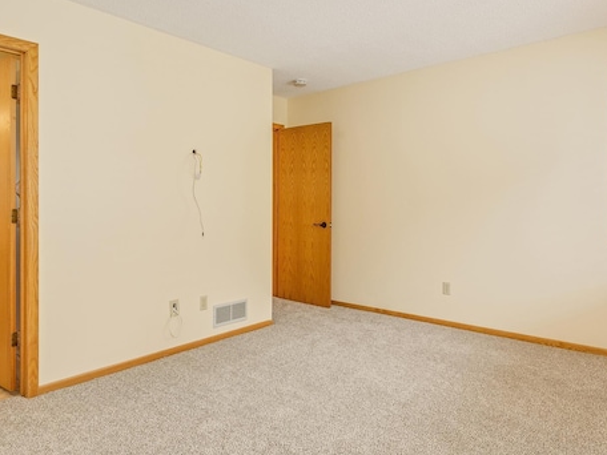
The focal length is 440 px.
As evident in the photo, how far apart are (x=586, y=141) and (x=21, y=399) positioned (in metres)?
4.26

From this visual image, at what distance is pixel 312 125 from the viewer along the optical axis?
4.90 meters

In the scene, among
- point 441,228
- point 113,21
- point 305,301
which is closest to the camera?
point 113,21

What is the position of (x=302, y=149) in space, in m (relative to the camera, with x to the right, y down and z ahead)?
(-0.02, -0.89, 5.02)

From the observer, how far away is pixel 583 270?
3586 mm

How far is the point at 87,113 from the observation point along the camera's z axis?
2.77m

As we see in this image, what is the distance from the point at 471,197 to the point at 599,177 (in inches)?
37.4

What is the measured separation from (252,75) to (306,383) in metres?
2.70

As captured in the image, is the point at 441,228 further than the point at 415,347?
Yes

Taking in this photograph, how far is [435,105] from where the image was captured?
4.28m

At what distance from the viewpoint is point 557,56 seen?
11.9 feet

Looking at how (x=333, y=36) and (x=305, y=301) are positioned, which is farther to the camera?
(x=305, y=301)

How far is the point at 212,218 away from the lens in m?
3.69

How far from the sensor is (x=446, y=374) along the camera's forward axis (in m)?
3.07

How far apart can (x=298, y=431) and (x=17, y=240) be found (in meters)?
1.98

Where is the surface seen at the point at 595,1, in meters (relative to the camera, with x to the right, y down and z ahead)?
(1.87, -1.45, 2.94)

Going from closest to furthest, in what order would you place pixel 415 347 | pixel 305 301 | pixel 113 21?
pixel 113 21 < pixel 415 347 < pixel 305 301

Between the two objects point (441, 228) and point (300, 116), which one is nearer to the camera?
point (441, 228)

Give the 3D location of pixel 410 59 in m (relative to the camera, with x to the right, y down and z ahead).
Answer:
(0.96, -1.52, 4.04)

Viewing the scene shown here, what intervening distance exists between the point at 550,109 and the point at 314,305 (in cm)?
292

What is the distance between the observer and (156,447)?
81.6 inches

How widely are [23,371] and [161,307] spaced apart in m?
0.98

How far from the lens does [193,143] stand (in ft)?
11.5
